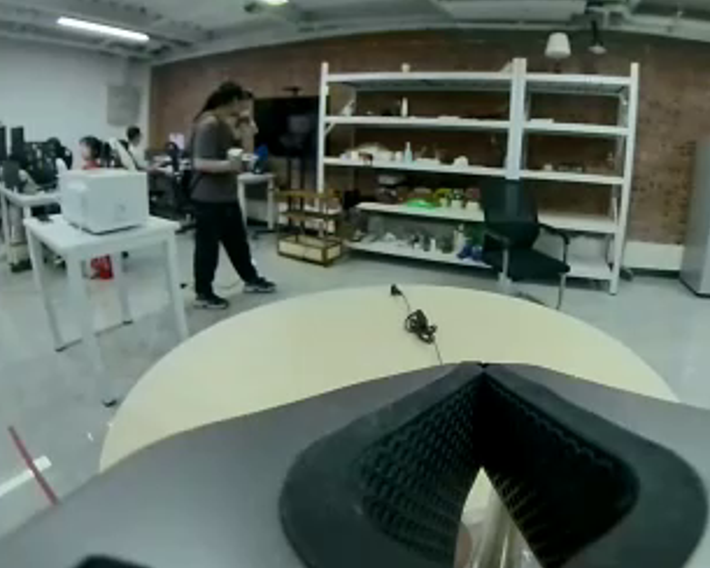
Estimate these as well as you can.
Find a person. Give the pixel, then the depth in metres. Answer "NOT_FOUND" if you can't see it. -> (x=222, y=194), 2.33 m
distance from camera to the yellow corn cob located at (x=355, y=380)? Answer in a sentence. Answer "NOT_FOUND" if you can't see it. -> NOT_FOUND
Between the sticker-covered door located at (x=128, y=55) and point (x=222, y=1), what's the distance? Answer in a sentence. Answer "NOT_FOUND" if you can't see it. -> NOT_FOUND
